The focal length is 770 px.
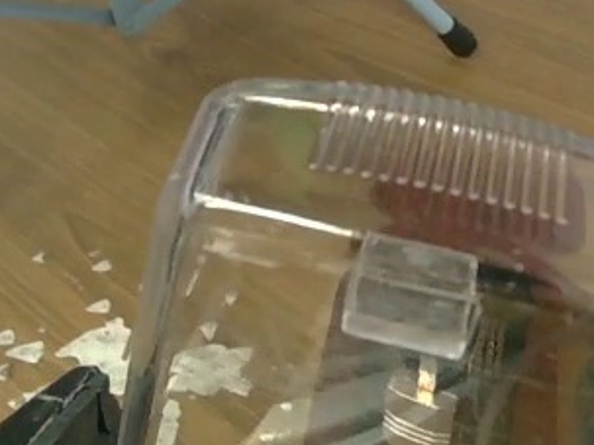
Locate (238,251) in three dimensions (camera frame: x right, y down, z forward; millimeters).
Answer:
(-5, 2, 68)

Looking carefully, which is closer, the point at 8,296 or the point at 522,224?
the point at 522,224

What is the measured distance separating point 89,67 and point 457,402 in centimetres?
52.3

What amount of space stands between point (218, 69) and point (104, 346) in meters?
0.231

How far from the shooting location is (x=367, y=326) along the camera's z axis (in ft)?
0.221

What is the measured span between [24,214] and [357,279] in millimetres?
411

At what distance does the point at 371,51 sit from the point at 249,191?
0.485 metres

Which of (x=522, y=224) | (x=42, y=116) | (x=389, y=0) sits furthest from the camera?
(x=389, y=0)

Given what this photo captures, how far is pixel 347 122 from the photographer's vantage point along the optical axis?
0.067m

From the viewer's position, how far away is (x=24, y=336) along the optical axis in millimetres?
384

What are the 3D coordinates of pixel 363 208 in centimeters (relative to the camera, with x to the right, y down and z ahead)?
(0.6, -0.1, 6.5)

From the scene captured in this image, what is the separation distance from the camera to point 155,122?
49.6 cm

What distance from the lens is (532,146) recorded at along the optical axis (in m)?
0.065

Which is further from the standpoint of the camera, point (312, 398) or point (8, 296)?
point (8, 296)

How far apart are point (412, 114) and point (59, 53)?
1.784 feet

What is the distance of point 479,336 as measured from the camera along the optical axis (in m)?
0.065

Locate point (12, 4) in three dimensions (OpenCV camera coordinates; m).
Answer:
(-0.158, -0.122, 0.427)

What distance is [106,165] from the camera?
470 mm

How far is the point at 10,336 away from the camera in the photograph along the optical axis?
0.384 meters

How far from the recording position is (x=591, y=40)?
523 millimetres

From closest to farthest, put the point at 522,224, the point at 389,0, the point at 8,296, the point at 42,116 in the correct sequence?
1. the point at 522,224
2. the point at 8,296
3. the point at 42,116
4. the point at 389,0

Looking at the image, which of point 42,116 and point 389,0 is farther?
point 389,0

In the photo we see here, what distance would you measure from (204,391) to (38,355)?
0.325 meters
